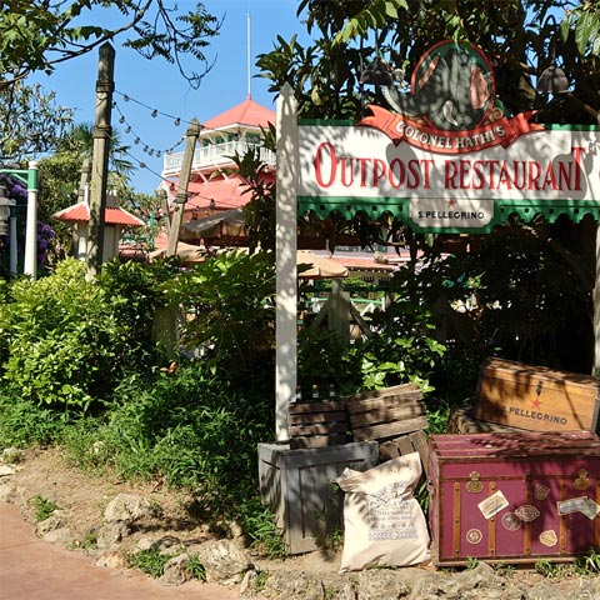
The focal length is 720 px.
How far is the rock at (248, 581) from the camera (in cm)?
486.5
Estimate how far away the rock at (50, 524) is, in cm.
598.0
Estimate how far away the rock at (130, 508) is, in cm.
586.7
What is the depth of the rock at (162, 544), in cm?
538.1
